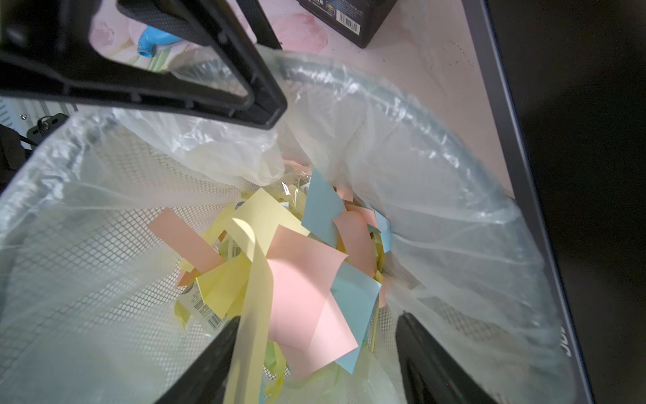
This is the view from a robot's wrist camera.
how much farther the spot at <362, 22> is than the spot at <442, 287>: 19 cm
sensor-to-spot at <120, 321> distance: 14 cm
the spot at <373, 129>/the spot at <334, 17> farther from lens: The spot at <334, 17>
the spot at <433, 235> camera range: 12 cm
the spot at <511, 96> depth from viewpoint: 16 cm
